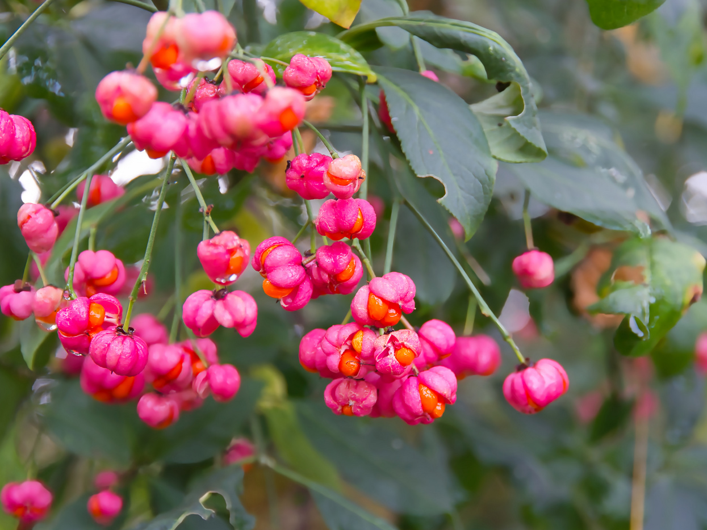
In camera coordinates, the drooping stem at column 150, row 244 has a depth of 138 mm.
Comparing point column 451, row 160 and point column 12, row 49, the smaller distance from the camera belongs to point column 451, row 160.
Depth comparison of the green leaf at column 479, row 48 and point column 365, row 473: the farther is point column 365, row 473.
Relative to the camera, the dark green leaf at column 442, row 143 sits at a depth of 145 mm.
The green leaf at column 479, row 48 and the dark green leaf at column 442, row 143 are 18 mm apart.
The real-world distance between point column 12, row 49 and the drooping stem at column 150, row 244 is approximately 91 mm.
